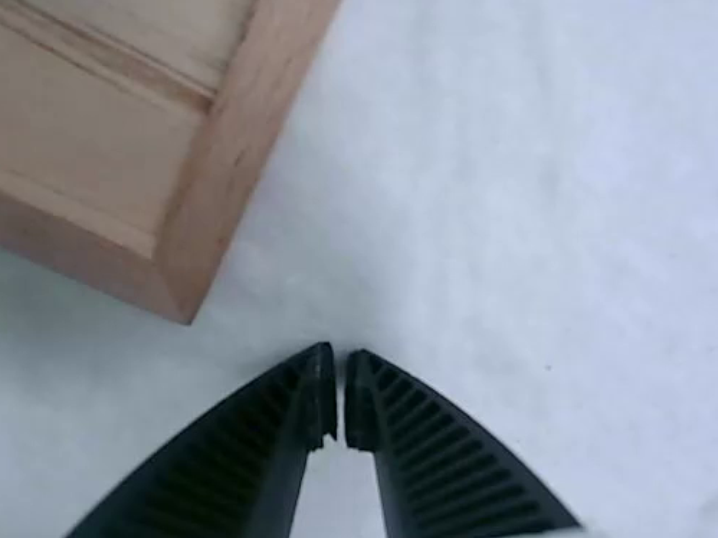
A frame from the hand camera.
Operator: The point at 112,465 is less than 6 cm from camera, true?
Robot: No.
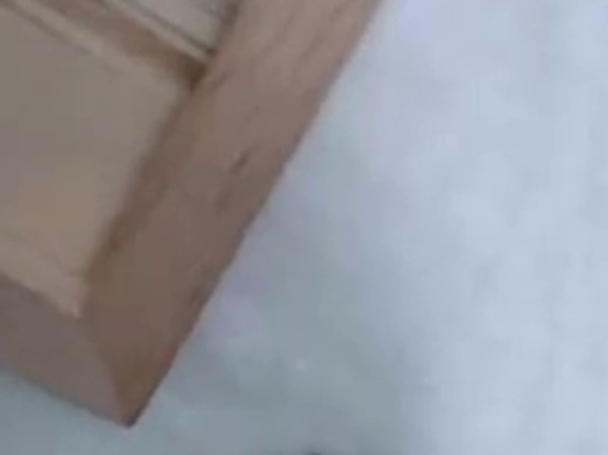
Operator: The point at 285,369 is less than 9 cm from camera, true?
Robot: No.
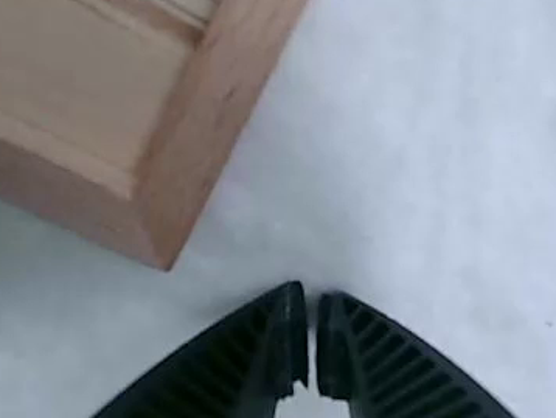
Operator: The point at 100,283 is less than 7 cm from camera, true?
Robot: No.
